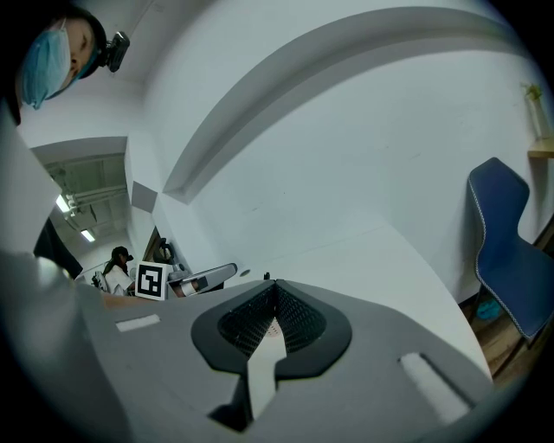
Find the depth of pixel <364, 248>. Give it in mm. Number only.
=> 393
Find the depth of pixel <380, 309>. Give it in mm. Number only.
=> 55
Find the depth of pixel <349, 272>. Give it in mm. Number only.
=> 351
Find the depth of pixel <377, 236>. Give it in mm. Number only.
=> 399
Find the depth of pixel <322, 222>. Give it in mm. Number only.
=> 521
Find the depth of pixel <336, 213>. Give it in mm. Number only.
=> 489
